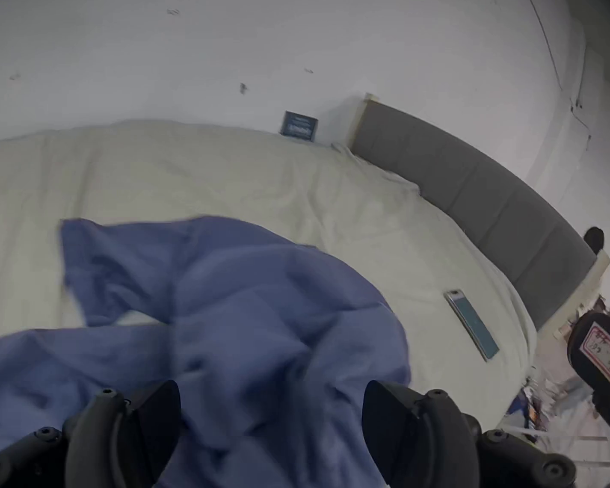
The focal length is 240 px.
(1) How far does point (332,193) lie from the point of view of this shot? Use a full sentence.
Solution: Measured from the camera, point (332,193) is 588 mm away.
(2) Camera distance of point (123,132)? Use a full sentence.
Solution: Point (123,132) appears at a camera distance of 530 mm.
(3) How big is the depth gap between point (289,110) and point (205,143)? Use a full sentence.
Solution: The extra depth of point (289,110) over point (205,143) is 420 mm.
(4) Find the distance between point (289,110) and point (142,335). Use a full sentence.
Solution: The real-world distance between point (289,110) and point (142,335) is approximately 1111 mm.
(5) depth check: point (277,201) beyond point (142,335)?
Solution: yes
(6) Please report the distance between the lens and point (244,406). Use a full sentence.
Solution: The distance from the camera to point (244,406) comes out to 129 mm.
